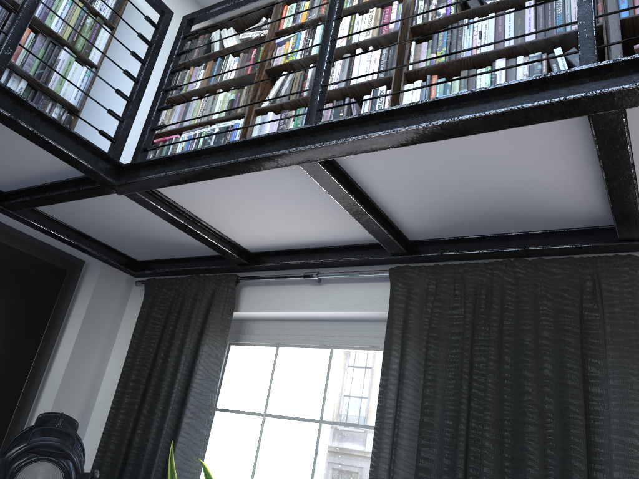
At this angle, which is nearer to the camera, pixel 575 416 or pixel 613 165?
pixel 613 165

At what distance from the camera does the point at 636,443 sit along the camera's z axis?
65.8 inches

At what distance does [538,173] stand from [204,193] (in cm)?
131

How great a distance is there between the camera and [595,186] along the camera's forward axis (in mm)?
1804

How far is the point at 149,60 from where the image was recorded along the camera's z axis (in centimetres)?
244

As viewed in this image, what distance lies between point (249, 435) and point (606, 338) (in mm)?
1663

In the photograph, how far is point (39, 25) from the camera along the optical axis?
8.95ft

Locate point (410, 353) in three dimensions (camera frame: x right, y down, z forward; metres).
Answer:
(0.35, 0.53, 2.15)

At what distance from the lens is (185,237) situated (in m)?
2.85

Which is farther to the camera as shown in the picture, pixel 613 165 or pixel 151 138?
pixel 151 138

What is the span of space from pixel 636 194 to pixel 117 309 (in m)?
2.75

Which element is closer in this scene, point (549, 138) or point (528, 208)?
point (549, 138)

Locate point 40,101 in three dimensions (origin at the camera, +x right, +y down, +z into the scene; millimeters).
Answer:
(-1362, -567, 2703)

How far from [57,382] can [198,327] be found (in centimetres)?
87

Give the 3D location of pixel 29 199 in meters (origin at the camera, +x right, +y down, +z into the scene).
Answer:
(-1.34, -0.08, 2.54)

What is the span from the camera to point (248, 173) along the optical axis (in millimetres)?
1947

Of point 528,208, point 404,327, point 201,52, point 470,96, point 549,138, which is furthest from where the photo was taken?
point 201,52

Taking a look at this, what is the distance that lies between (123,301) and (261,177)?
1664mm

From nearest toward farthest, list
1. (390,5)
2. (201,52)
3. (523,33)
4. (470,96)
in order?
(470,96) < (523,33) < (390,5) < (201,52)

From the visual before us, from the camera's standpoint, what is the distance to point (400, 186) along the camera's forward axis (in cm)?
201

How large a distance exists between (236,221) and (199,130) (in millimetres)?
979

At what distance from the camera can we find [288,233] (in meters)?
2.58

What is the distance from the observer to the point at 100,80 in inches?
131
